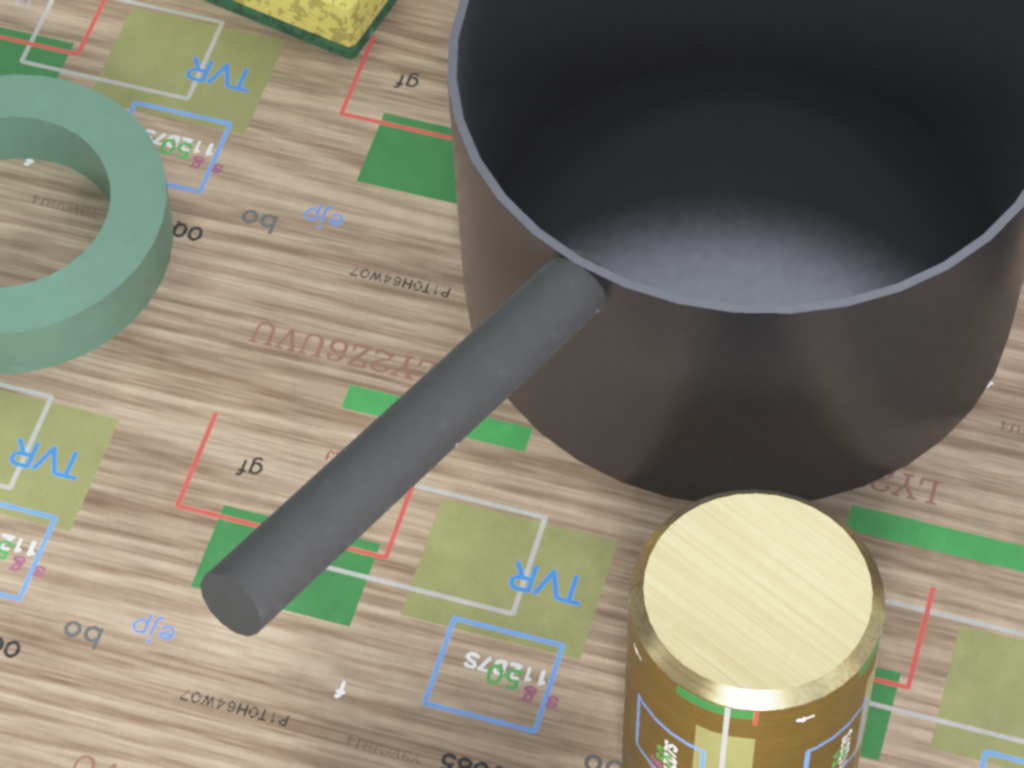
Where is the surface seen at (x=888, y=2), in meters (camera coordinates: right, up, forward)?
(0.133, 0.135, 1.093)

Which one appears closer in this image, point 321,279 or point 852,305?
point 852,305

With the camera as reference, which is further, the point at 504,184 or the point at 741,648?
the point at 504,184

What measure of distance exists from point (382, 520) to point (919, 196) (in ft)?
0.76

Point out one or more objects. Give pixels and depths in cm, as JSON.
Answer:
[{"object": "can", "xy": [751, 637], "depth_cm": 88.4}]

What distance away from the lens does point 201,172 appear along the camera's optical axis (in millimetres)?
1122

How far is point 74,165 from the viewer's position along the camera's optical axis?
3.674 ft

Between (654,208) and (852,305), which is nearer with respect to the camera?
(852,305)

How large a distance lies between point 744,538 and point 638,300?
9.1cm

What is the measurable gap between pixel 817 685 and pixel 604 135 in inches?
12.15

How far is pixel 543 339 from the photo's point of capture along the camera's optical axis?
937 mm

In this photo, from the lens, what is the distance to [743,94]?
1.14 metres

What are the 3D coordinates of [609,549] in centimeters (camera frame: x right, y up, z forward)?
(3.2, -5.5, 103.0)

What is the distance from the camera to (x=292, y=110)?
1.14 m

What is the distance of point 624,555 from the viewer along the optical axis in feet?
3.37

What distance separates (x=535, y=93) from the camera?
110.7cm

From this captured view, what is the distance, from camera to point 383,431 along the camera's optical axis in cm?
89.8

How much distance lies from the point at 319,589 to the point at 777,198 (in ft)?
0.74
